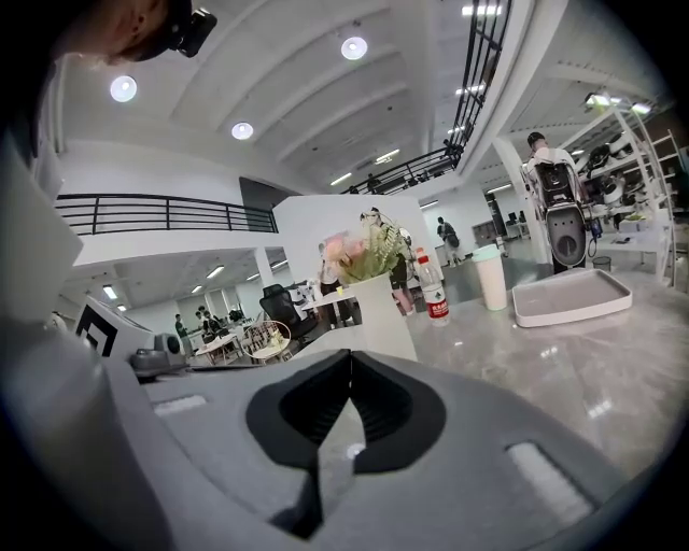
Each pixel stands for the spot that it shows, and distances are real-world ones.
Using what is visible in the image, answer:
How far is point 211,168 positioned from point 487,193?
995.5 cm

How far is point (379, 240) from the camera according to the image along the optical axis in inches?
10.93

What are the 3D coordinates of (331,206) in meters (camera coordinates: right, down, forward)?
(-0.450, -1.704, 4.090)

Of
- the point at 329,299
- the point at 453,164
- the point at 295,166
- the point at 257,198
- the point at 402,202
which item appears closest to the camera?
the point at 329,299

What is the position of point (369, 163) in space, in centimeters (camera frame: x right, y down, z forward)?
(110.9, -557.3, 747.8)

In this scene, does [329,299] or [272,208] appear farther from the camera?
[272,208]

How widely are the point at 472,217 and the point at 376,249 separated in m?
6.622

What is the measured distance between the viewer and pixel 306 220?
4.474m

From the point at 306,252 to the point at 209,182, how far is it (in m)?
3.487

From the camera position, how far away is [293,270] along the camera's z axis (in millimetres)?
4933

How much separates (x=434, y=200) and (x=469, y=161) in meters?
2.149

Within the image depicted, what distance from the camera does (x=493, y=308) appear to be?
0.397 m

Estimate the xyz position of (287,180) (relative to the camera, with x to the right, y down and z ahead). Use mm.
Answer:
(-2607, -3935, 6298)

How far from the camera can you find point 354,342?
589 mm

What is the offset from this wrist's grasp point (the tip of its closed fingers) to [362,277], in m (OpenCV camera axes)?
(0.031, -0.043, 0.169)

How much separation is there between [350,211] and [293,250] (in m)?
2.134

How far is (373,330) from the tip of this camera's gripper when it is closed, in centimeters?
19.4

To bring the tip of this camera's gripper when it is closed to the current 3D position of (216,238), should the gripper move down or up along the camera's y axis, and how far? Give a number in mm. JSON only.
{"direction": "up", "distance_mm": 823}

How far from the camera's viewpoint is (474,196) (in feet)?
15.385

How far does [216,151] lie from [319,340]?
625.3 centimetres

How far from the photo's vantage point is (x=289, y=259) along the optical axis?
4.978m

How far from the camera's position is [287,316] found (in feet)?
7.927

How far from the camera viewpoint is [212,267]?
461.4 cm

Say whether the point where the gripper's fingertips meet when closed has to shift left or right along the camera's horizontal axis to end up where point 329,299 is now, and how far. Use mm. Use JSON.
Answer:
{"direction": "left", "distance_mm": 192}

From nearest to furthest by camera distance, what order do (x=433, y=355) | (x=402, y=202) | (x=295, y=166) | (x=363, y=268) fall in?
(x=363, y=268), (x=433, y=355), (x=402, y=202), (x=295, y=166)

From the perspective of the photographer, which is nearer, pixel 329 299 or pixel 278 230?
pixel 329 299
